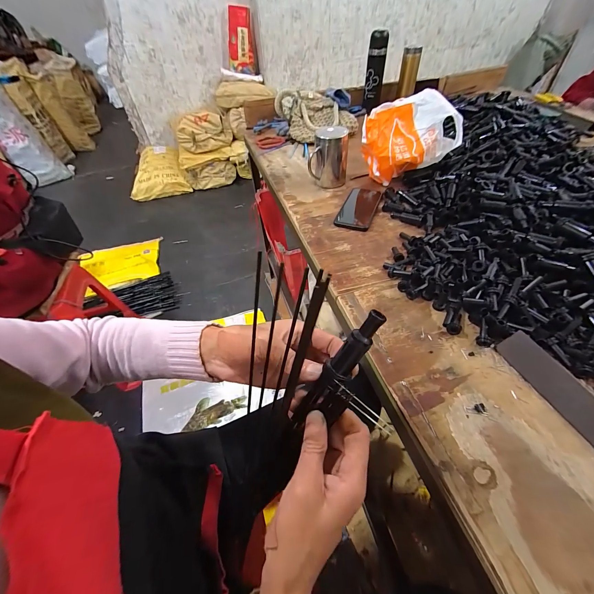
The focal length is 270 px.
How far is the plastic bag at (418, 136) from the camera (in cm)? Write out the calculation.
Endpoints: (364, 161), (462, 115)
Physical size ≈ 25.0 cm
Apparent size = √((462 - 364)² + (161 - 115)²) = 108 px
Depth = focal length × physical size / apparent size = 270 × 25.0 / 108 = 62.5 cm
